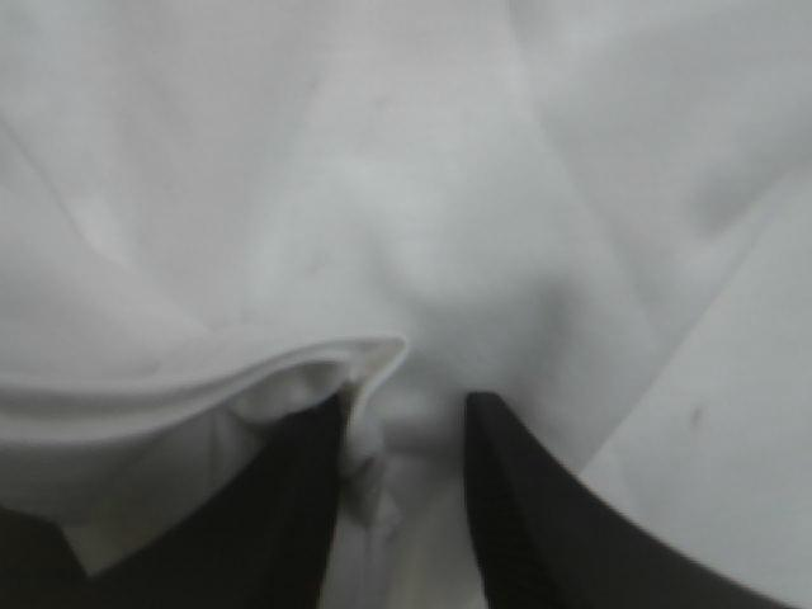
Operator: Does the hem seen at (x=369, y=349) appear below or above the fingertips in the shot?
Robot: Above
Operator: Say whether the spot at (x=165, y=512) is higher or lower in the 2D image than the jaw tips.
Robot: Lower
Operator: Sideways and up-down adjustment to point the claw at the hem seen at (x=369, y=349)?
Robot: Left: 0.8 cm, then up: 1.1 cm
